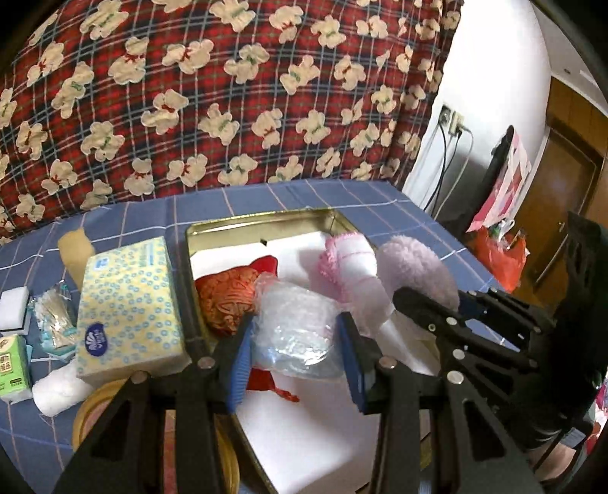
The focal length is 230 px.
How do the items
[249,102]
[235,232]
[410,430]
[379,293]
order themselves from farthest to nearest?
[249,102], [235,232], [379,293], [410,430]

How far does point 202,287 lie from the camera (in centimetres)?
19.1

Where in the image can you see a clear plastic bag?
(296,323)

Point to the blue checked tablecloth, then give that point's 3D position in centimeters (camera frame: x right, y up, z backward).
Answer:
(399, 212), at (22.4, 10.4, -46.8)

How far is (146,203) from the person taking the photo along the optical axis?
33.2 centimetres

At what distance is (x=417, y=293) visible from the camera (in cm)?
13.4

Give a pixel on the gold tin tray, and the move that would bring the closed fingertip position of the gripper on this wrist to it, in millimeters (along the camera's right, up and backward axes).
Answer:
(262, 224), offset (-42, 78, -149)

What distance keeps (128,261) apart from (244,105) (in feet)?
1.029

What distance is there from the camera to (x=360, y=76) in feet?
1.139

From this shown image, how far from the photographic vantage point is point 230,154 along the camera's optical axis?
0.381 meters

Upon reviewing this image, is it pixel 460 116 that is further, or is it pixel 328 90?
pixel 460 116

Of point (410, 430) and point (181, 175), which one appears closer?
point (410, 430)

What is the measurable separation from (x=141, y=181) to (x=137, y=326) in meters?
0.310

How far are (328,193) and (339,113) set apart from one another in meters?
0.177

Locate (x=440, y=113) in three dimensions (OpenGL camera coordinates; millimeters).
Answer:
(460, 468, -528)

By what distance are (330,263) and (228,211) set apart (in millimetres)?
201

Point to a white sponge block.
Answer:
(15, 308)

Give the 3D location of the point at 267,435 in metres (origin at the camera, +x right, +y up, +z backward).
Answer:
(-0.022, -0.131, -0.136)

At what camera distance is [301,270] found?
27.2 centimetres

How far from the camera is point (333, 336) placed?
106 millimetres

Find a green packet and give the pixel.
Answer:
(13, 364)

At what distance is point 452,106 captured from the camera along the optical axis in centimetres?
51.8

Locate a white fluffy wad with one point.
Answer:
(57, 387)
